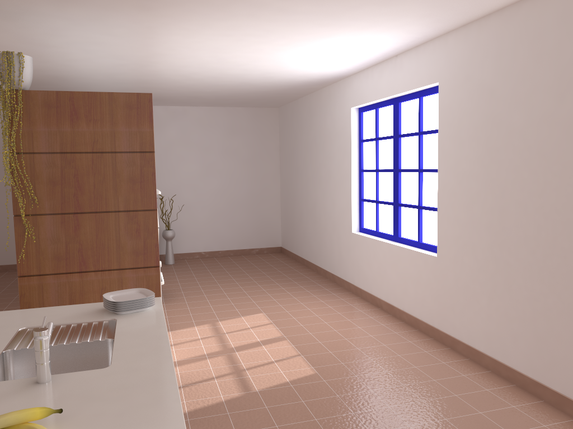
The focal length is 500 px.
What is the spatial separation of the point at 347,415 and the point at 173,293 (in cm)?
346

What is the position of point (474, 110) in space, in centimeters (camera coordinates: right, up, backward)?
(136, 75, -361)

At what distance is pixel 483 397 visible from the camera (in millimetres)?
3144

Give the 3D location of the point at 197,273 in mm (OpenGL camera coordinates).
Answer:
(-1264, -844, -7026)

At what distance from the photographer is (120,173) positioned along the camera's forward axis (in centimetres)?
336

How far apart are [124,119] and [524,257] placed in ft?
9.14

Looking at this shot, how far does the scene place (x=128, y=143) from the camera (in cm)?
336

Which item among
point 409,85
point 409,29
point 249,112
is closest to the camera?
point 409,29

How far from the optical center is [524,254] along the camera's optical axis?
10.5ft

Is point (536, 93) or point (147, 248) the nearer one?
point (536, 93)

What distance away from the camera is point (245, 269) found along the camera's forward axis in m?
7.27

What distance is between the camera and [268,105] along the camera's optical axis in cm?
816

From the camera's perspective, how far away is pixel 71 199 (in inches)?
129

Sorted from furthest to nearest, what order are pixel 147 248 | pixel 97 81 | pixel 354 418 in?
1. pixel 97 81
2. pixel 147 248
3. pixel 354 418

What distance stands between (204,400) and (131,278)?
967 millimetres

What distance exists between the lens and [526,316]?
3.21m

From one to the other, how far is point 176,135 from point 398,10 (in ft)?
17.6

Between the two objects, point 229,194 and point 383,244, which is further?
point 229,194

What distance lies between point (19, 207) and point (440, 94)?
3205mm

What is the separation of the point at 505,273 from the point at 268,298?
2.87 metres

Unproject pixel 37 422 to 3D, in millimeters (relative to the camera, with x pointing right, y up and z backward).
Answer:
(-676, -565, -1349)

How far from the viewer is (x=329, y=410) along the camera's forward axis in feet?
9.90

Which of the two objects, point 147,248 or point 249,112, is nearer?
point 147,248
